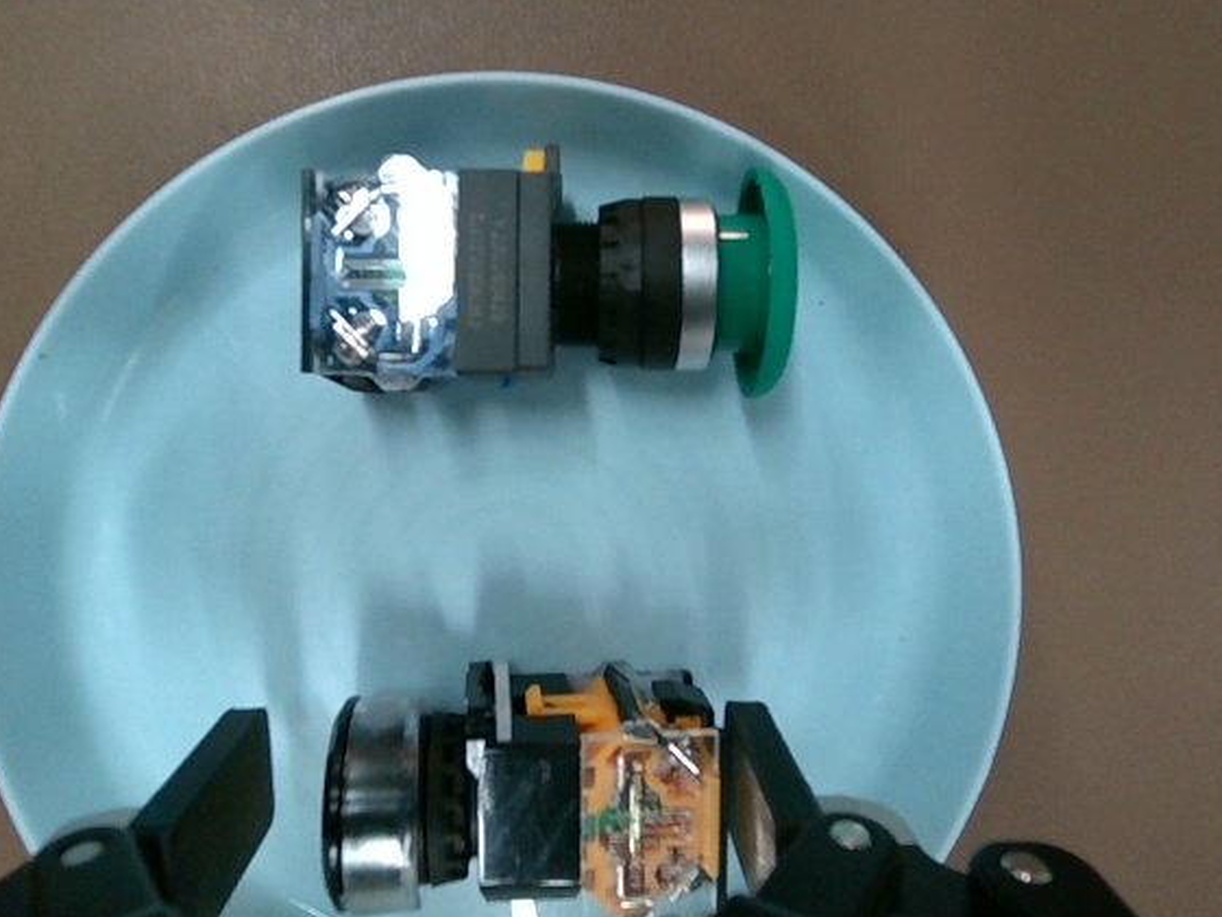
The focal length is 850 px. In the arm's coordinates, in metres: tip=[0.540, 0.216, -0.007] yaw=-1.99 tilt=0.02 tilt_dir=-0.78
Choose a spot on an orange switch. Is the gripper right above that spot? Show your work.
Orange switch: pixel (528, 817)
Where the gripper would land: (500, 729)
Offset right in the picture ≈ 0.006 m
Offset up in the picture ≈ -0.002 m
Picture right, in the arm's axes = (cos(yaw), sin(yaw)) = (cos(-1.99), sin(-1.99)) = (-0.407, -0.913)
Picture up, in the arm's axes = (-sin(yaw), cos(yaw)) = (0.913, -0.407)
Move = offset right × picture right + offset up × picture up = 0.006 × (-0.407, -0.913) + (-0.002) × (0.913, -0.407) = (-0.004, -0.005) m
Target = tip + move = (0.540, 0.216) + (-0.004, -0.005) = (0.536, 0.211) m
Length of the move = √((-0.004)² + (-0.005)²) = 0.006 m
Lined up (within 0.02 m)? 0.006 < 0.02, so yes
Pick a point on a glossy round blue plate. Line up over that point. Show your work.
Glossy round blue plate: pixel (114, 534)
Where the gripper would land: (500, 729)
Offset right in the picture ≈ -0.073 m
Offset up in the picture ≈ 0.040 m
Picture right, in the arm's axes = (cos(yaw), sin(yaw)) = (cos(-1.99), sin(-1.99)) = (-0.407, -0.913)
Picture up, in the arm's axes = (-sin(yaw), cos(yaw)) = (0.913, -0.407)
Move = offset right × picture right + offset up × picture up = -0.073 × (-0.407, -0.913) + 0.040 × (0.913, -0.407) = (0.066, 0.050) m
Target = tip + move = (0.540, 0.216) + (0.066, 0.050) = (0.606, 0.266) m
Length of the move = √(0.066² + 0.050²) = 0.083 m
Already lined up (within 0.02 m)? 0.083 ≥ 0.02, so no
